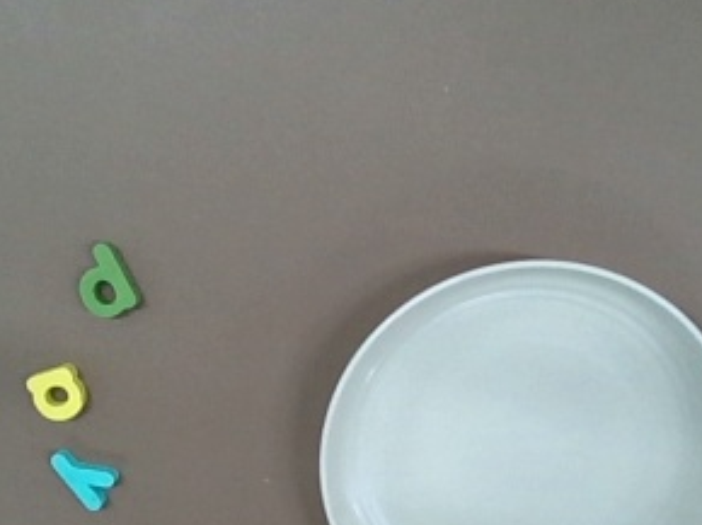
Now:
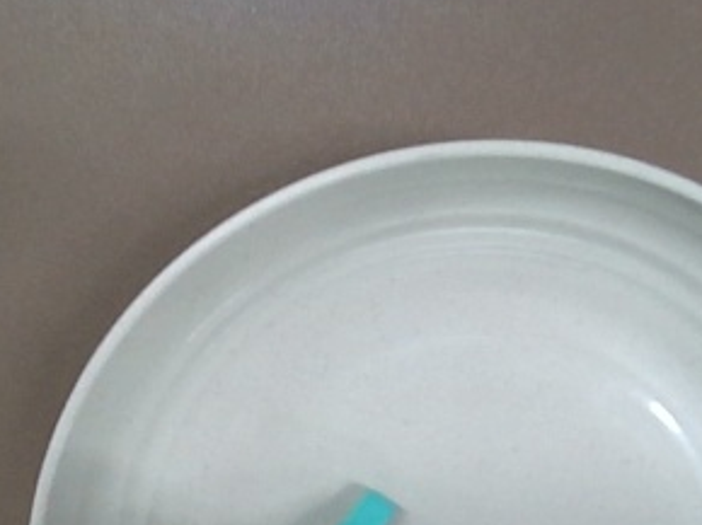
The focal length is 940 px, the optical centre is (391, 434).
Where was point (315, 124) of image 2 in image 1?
[407, 259]
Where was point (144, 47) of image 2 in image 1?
[321, 240]
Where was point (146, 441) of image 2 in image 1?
[359, 421]
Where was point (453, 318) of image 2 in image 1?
[489, 337]
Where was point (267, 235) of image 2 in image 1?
[400, 324]
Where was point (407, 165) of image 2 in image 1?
[456, 283]
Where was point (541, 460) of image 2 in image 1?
[543, 393]
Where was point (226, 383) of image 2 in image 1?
[390, 387]
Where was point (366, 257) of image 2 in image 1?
[444, 320]
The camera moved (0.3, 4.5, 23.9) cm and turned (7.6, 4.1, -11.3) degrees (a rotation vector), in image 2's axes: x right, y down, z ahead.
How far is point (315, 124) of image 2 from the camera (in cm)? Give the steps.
Same point in image 1: (407, 259)
Lens distortion: small
Corrected for the turn = (407, 259) rotated by (-7.6, -4.1, 11.3) degrees = (362, 385)
Shift in y = 385 - 124 = 261 px
Pixels from centre = 385 - 434 = -49 px
Depth = (focal length * move down - pixels from centre * move ahead) / shift = (940 * 4.5 - (-49) * 23.9) / 261 = (4230 - (-1171.1)) / 261 = 5401.1 / 261 = 20.7 cm
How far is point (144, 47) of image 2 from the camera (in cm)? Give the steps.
Same point in image 1: (321, 240)
Lens distortion: small
Corrected for the turn = (321, 240) rotated by (-7.6, -4.1, 11.3) degrees = (282, 349)
Shift in y = 349 - 47 = 302 px
Pixels from centre = 349 - 434 = -85 px
Depth = (focal length * move down - pixels from centre * move ahead) / shift = (940 * 4.5 - (-85) * 23.9) / 302 = (4230 - (-2031.5)) / 302 = 6261.5 / 302 = 20.7 cm
